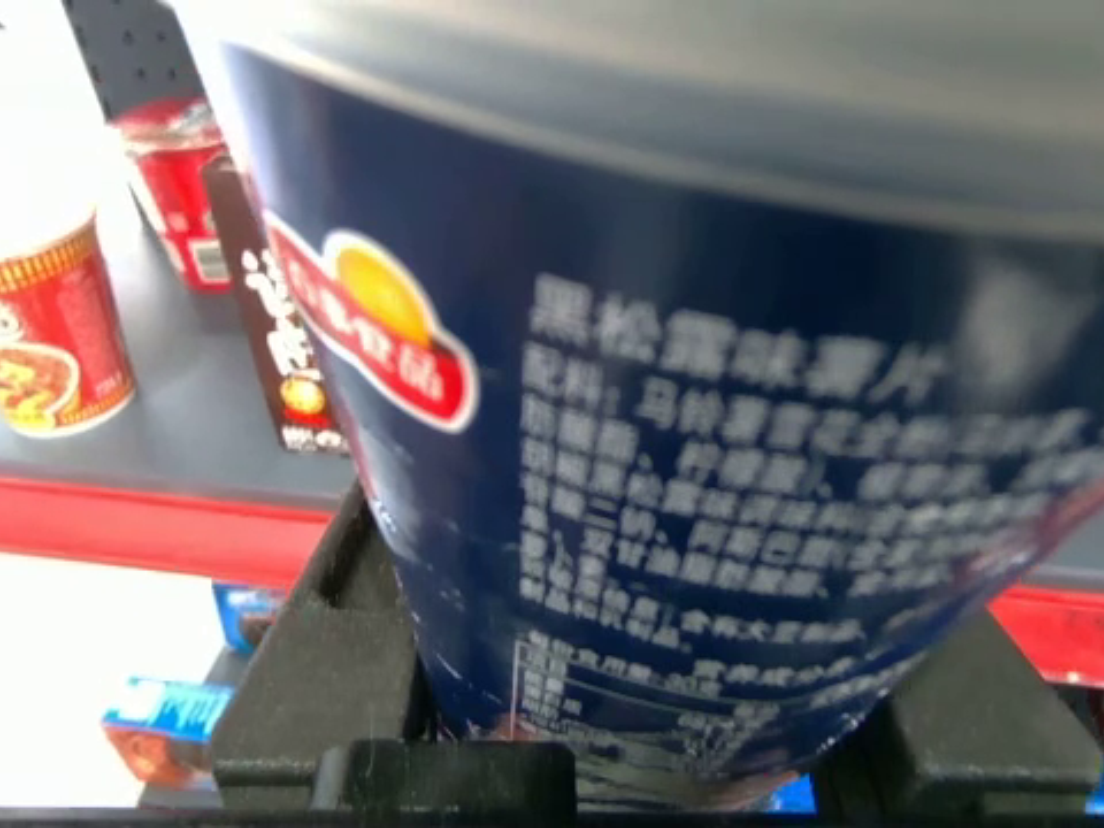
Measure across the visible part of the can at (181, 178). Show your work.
Real size ≈ 12.9 cm
Endpoints: (161, 100), (210, 291)
Apparent size = sqrt((210 - 161)^2 + (291 - 100)^2) = 197 px
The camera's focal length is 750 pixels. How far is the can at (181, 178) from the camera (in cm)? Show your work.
Distance = focal length * real size / apparent size = 750 * 12.9 / 197 = 49.1 cm
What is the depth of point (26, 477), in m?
0.369
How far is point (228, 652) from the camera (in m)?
0.746
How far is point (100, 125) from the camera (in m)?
0.561
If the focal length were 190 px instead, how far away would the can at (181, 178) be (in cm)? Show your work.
Distance = focal length * real size / apparent size = 190 * 12.9 / 197 = 12.4 cm
